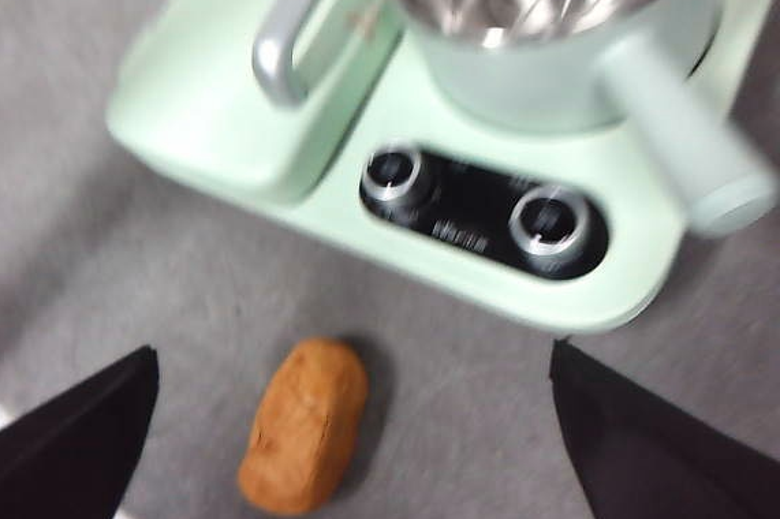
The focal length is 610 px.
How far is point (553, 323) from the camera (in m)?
0.286
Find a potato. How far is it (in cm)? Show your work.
Position in the image: (305, 429)
Endpoints: (257, 413), (354, 442)
Size in pixels = √((354 - 257)² + (442 - 413)²) = 101 px
True size ≈ 5.5 cm
Distance from the camera = focal length × true size / size in pixels = 610 × 5.5 / 101 = 33.2 cm
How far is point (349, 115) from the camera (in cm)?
36.4
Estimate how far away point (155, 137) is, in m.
0.388
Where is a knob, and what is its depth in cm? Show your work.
Position in the image: (551, 217)
Endpoints: (533, 189), (570, 263)
Size in pixels = √((570 - 533)² + (263 - 189)²) = 83 px
True size ≈ 3.9 cm
Distance from the camera = focal length × true size / size in pixels = 610 × 3.9 / 83 = 28.7 cm
